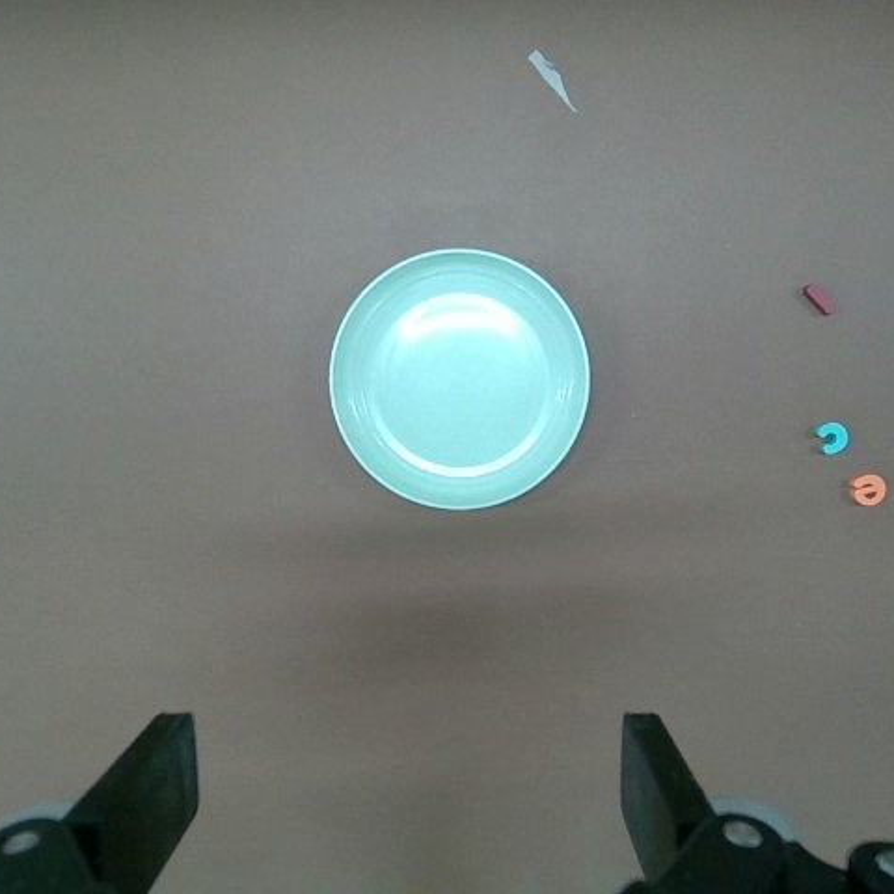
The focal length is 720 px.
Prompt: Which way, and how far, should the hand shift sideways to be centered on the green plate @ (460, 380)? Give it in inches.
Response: right: 0.5 in

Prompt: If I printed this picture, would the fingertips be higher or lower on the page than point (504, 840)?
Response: higher

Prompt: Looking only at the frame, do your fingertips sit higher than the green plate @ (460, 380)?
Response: no

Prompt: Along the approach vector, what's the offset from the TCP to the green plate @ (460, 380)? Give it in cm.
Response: 40.9 cm

